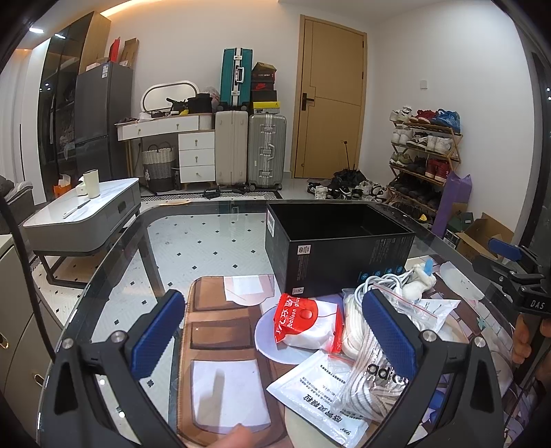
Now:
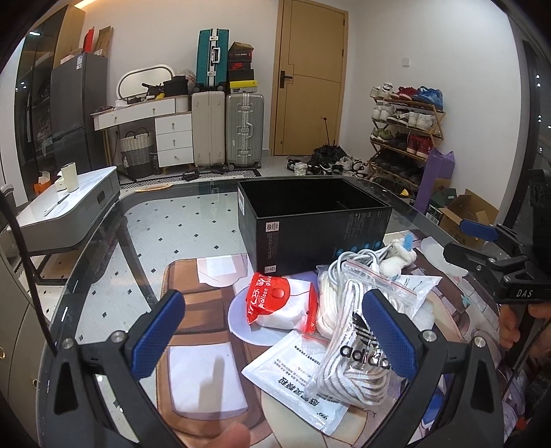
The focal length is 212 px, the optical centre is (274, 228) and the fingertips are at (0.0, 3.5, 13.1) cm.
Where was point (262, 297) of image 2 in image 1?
[291, 317]
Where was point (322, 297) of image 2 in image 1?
[348, 319]
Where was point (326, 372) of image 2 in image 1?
[353, 389]
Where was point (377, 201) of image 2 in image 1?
[401, 227]
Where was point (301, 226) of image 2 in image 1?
[330, 250]
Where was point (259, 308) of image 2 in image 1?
[288, 327]
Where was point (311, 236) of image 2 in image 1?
[339, 260]
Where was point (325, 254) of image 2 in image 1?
[350, 277]
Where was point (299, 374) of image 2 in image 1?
[323, 392]
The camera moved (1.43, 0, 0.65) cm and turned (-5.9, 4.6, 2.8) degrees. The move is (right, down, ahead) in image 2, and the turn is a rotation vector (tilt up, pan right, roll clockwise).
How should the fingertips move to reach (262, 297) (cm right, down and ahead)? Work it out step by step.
Match in image 1: (291, 317)
Lens distortion: too large to triangulate
Depth by eye ≈ 17.8 cm
Right of the camera ≈ -1.0 cm
Down from the camera ≈ 6.0 cm
Offset = (right, down, depth) − fingertips = (-1.0, 6.0, 17.8) − (0.0, 3.5, 13.1) = (-1.0, 2.5, 4.7) cm
Would closing now pinch that exact spot? no
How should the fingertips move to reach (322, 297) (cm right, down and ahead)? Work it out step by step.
Match in image 1: (348, 319)
Lens distortion: too large to triangulate
Depth by eye ≈ 18.3 cm
Right of the camera ≈ 4.4 cm
Down from the camera ≈ 6.2 cm
Offset = (right, down, depth) − fingertips = (4.4, 6.2, 18.3) − (0.0, 3.5, 13.1) = (4.4, 2.7, 5.2) cm
Would closing now pinch that exact spot? no
